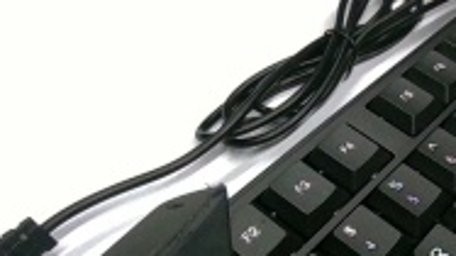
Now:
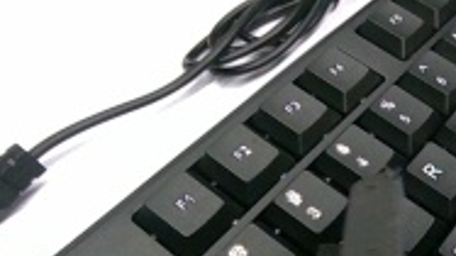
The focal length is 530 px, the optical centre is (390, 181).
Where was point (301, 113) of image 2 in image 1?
[310, 193]
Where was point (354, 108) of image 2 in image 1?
[363, 187]
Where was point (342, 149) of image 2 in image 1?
[349, 232]
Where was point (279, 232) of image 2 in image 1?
out of view
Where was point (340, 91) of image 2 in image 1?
[349, 169]
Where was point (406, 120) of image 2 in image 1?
[413, 201]
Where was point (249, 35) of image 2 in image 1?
[263, 106]
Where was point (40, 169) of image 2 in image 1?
[51, 243]
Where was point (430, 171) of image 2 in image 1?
[437, 255]
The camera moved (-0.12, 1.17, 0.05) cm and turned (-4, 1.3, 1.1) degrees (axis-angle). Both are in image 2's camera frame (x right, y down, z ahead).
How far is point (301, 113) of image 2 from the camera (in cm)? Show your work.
Match in image 1: (310, 193)
Lens distortion: small
With the camera's turn undone = (310, 193) rotated by (4, -1.3, -1.1) degrees = (297, 158)
Parallax in y = 158 − 113 = 45 px
Pixels from centre = 158 − 181 = -23 px
Depth = (focal length × move down − pixels from centre × move ahead) ÷ parallax = (530 × 1.17 − (-23) × 0.05) ÷ 45 = (620.1 − (-1.15)) ÷ 45 = 621.25 ÷ 45 = 13.8 cm
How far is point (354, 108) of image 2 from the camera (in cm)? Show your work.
Match in image 1: (363, 187)
Lens distortion: small
With the camera's turn undone = (363, 187) rotated by (4, -1.3, -1.1) degrees = (351, 151)
Parallax in y = 151 − 108 = 43 px
Pixels from centre = 151 − 181 = -30 px
Depth = (focal length × move down − pixels from centre × move ahead) ÷ parallax = (530 × 1.17 − (-30) × 0.05) ÷ 43 = (620.1 − (-1.5)) ÷ 43 = 621.6 ÷ 43 = 14.5 cm
